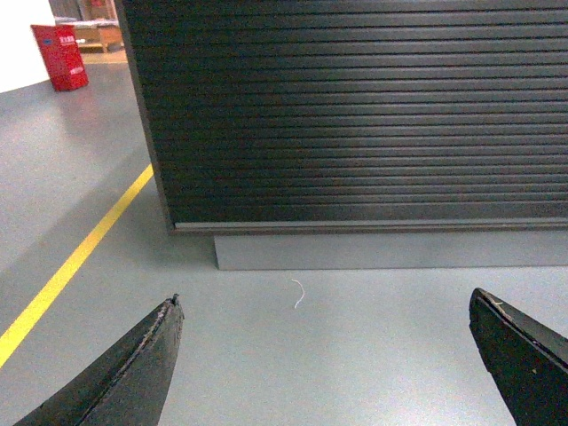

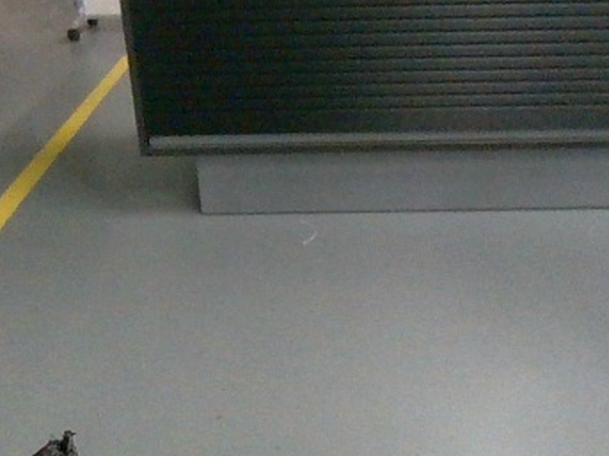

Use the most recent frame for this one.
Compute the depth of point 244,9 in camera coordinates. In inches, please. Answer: 49.8 inches
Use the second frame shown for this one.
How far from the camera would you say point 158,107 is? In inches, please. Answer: 52.9 inches
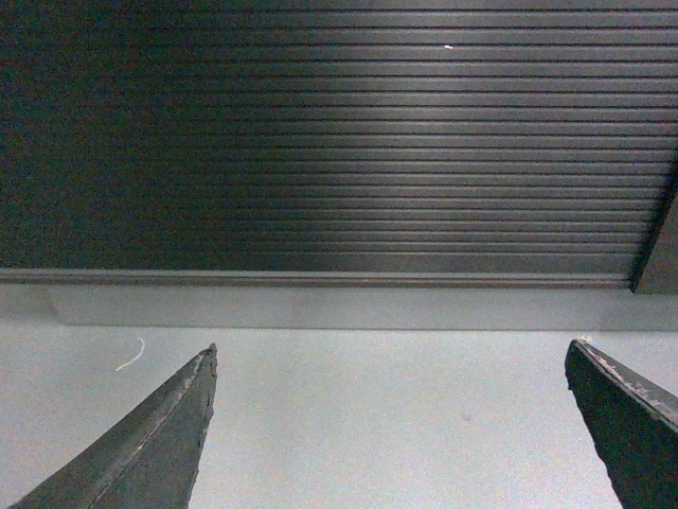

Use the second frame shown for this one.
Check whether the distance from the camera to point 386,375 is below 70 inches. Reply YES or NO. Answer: YES
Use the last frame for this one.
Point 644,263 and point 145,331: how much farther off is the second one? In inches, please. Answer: 5.9 inches
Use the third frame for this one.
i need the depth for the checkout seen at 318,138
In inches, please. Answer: 28.3 inches
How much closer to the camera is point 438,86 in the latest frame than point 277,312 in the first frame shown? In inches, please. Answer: 7.7 inches
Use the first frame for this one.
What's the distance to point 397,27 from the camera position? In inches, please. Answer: 26.2 inches
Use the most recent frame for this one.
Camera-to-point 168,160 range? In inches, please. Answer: 29.1 inches
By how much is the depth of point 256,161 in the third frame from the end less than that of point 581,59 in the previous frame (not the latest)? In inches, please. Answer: 19.4 inches
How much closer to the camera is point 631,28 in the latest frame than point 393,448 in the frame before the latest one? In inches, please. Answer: 10.5 inches
